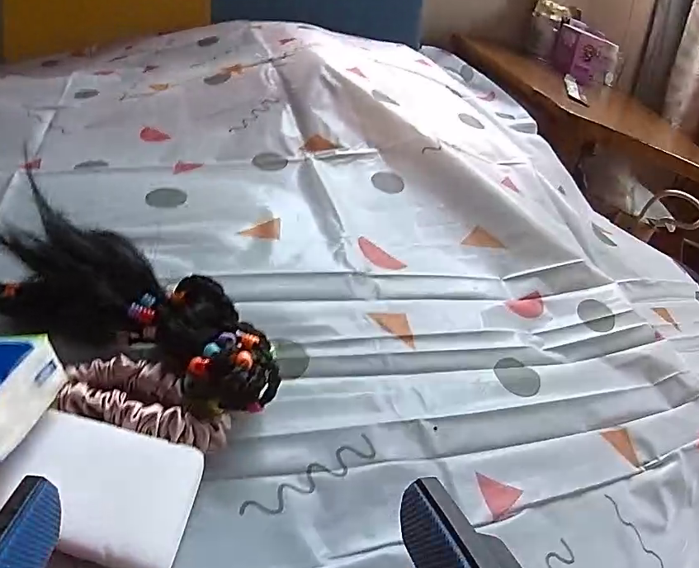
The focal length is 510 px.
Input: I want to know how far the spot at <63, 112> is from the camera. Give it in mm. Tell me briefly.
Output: Its depth is about 477 mm.
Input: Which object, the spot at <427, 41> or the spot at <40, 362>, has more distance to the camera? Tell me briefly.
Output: The farther one is the spot at <427, 41>.
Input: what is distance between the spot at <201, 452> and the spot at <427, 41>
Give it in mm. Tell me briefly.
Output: Somewhere around 1187 mm.
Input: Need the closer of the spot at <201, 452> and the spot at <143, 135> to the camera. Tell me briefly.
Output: The spot at <201, 452> is nearer.
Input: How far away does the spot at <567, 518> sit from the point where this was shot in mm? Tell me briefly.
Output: About 224 mm.
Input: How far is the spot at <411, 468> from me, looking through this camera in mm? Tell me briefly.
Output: Somewhere near 229 mm.
